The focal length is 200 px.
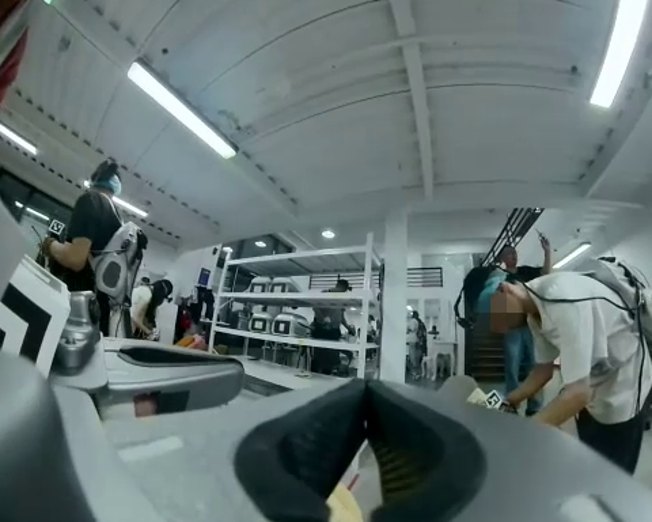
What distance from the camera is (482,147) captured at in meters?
1.530

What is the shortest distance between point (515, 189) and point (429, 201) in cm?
108.9

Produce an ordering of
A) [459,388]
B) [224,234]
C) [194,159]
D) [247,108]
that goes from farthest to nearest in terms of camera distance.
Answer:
[224,234]
[194,159]
[247,108]
[459,388]

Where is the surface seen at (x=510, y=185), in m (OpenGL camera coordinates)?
(2.130, 0.970, -1.766)

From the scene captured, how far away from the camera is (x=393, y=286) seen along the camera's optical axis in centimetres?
204.3

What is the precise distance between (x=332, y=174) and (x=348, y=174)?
201 millimetres

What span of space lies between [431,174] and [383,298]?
139.8 centimetres

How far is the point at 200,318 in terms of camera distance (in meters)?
4.879

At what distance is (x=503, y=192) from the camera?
180.1 cm

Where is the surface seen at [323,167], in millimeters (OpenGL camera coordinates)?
(-48, 1097, -2344)

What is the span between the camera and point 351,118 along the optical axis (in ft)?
5.511

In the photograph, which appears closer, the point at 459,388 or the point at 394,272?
the point at 459,388

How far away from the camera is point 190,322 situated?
4754 mm

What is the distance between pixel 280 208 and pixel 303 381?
2.233 meters

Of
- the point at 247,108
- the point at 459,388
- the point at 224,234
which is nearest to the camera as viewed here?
the point at 459,388

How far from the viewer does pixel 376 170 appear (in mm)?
2233

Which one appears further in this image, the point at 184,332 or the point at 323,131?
the point at 184,332

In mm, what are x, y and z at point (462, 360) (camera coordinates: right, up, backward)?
(2427, -1821, -2906)

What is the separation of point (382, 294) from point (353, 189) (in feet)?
4.726

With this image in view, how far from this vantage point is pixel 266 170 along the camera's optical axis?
2493 millimetres

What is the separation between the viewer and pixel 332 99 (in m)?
1.527

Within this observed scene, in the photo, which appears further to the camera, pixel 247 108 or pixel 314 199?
pixel 314 199

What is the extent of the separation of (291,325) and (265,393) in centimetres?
128.9
